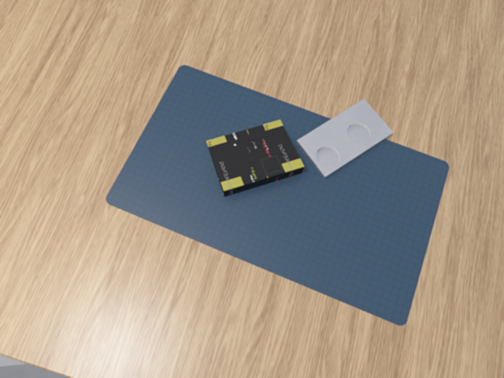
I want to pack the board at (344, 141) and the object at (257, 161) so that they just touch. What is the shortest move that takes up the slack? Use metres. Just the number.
0.009
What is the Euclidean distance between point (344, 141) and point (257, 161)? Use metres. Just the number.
0.137
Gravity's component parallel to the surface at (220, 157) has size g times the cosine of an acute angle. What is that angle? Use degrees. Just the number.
74
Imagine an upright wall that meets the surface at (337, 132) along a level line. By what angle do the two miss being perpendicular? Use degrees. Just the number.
0
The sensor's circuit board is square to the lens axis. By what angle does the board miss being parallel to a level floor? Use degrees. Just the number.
20
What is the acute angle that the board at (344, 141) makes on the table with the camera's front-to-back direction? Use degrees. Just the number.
52
